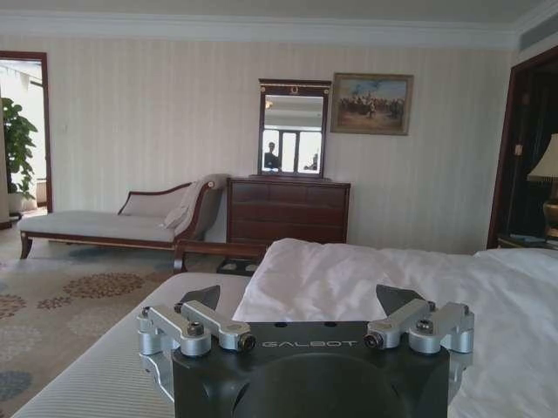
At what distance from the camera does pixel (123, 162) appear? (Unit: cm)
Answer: 370.6
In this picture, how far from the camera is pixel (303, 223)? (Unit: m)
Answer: 3.241
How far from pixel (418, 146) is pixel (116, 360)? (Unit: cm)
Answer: 340.4
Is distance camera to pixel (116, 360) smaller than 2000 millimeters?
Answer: yes
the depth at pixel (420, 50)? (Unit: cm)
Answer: 342.8
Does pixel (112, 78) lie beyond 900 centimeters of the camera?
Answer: no
